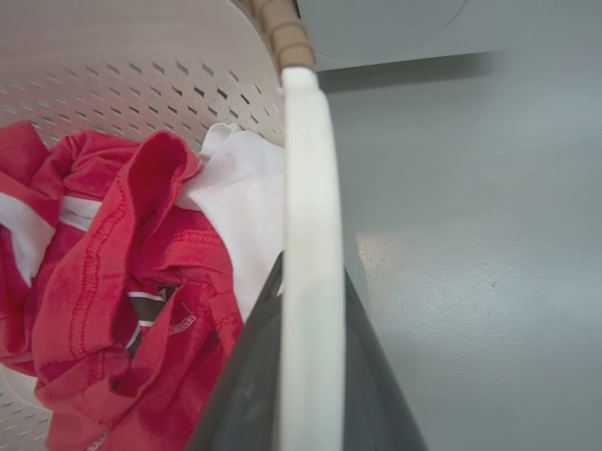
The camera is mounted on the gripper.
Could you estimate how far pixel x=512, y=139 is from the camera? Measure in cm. around 20.6 cm
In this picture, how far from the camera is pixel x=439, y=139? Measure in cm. around 21.8 cm
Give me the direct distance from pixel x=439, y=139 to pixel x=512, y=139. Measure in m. around 0.048 m
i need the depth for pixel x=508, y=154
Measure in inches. around 8.0 in
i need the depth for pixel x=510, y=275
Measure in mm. around 185 mm
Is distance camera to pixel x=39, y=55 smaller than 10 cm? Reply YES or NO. NO
